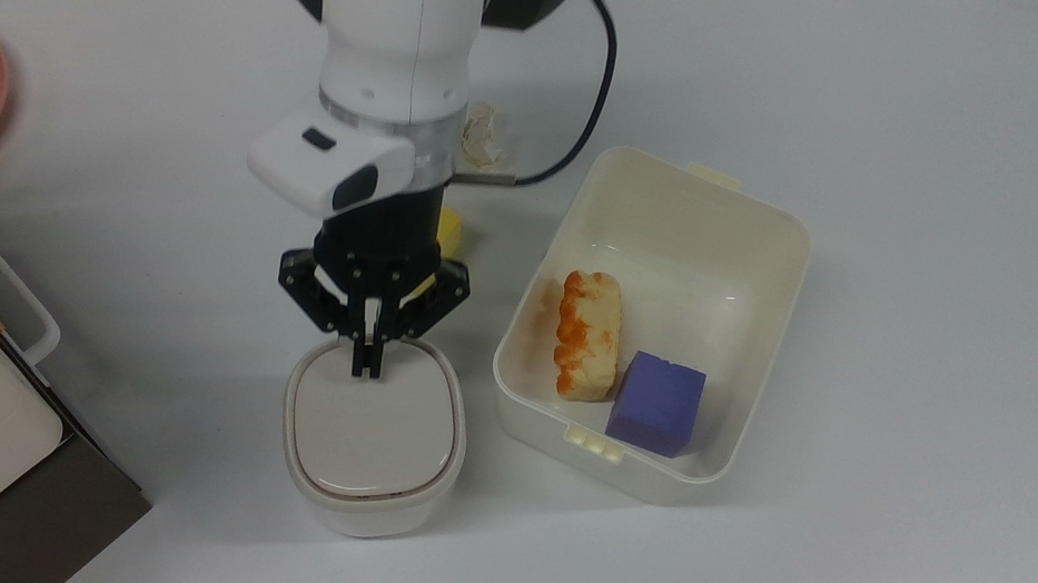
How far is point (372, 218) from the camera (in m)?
0.59
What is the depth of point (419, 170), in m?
0.57
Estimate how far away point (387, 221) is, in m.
0.60
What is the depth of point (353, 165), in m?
0.54
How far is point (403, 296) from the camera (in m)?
0.67
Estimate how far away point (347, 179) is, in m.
0.54
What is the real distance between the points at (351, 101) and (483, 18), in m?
0.13
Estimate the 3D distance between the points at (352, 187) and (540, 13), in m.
0.17
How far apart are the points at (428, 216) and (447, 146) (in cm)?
5.4
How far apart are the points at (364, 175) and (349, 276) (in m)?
0.11
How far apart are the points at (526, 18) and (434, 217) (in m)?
0.14
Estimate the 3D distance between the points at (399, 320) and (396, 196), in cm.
12.2
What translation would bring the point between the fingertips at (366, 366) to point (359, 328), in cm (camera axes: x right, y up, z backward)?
-0.2, 3.0, 4.0
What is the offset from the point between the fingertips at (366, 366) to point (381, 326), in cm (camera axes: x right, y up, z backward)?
1.3, 3.1, 4.1
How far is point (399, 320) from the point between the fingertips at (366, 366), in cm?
5.6
